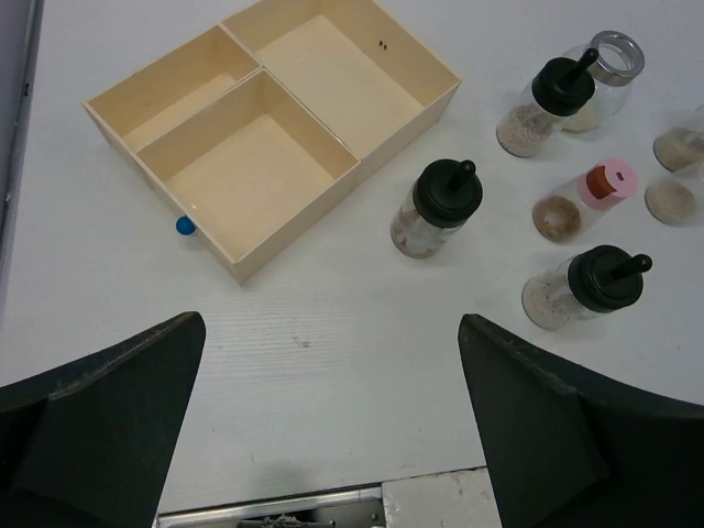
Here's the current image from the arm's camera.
Q: how far sideways is the wooden tray at (216, 123) from the tool tip
(Unit: centimetres)
A: From here, 13.7 cm to the left.
Q: how far sideways is the black-capped jar at (446, 195) from the tool tip
(Unit: centimetres)
A: From here, 9.3 cm to the right.
Q: how far sideways is the pink-capped jar at (573, 208) from the tool tip
(Unit: centimetres)
A: From here, 25.2 cm to the right.
Q: Forward distance along the gripper's axis, fingertips to the black-capped jar at (446, 195), in centimetres?
A: Around 21.7 cm forward.
Q: Could you estimate how far the pink-capped jar at (573, 208) is from the camera, in centimetres?
A: About 46.7 cm.
Q: How much farther forward along the gripper's pointing direction is the wooden tray at (216, 123) than the fingertips, in centimetres?
A: Around 33.0 cm forward.
